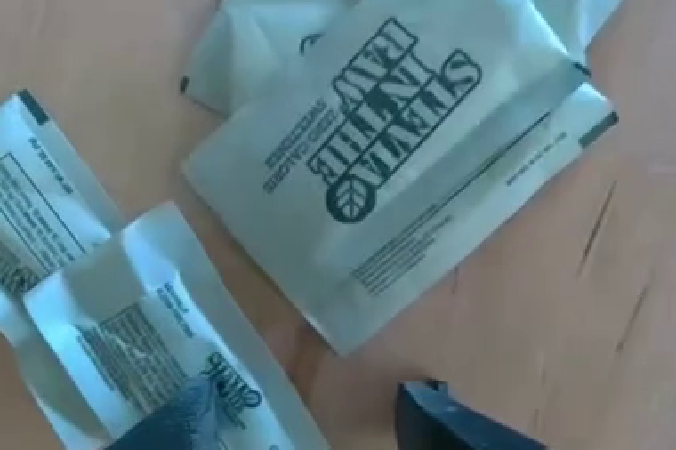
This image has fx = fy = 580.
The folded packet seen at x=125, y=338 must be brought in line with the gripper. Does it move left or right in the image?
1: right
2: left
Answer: 1
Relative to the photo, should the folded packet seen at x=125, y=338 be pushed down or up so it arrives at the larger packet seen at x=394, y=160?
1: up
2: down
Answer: 1
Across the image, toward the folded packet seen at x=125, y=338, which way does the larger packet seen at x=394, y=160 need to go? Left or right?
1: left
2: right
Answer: 1
